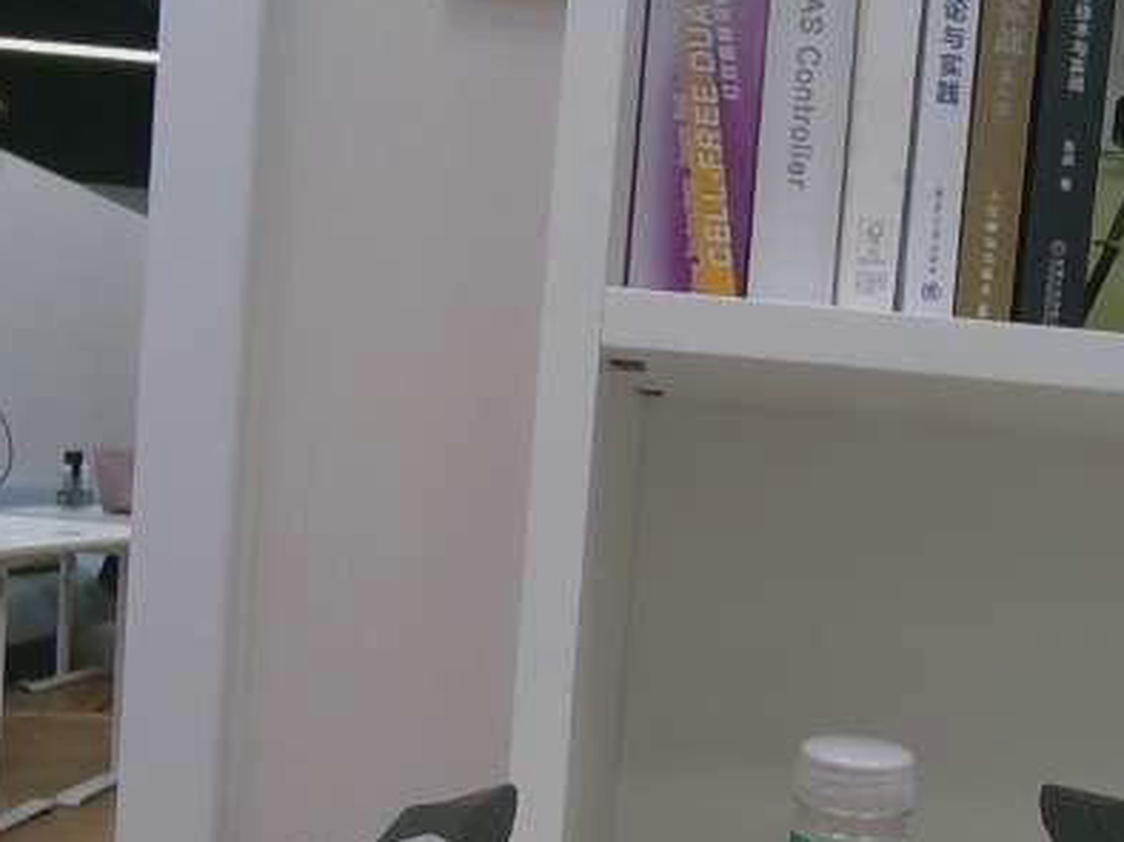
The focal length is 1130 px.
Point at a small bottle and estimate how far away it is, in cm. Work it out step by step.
Pixel: (854, 823)
Endpoints: (794, 817), (907, 829)
Apparent span = √((907 - 794)² + (829 - 817)²) = 114 px
Physical span ≈ 3.7 cm
Distance from the camera = focal length · physical span / apparent span = 1130 · 3.7 / 114 = 36.7 cm
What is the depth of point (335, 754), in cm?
60.0
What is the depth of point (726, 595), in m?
0.581
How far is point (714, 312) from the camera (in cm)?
33.6
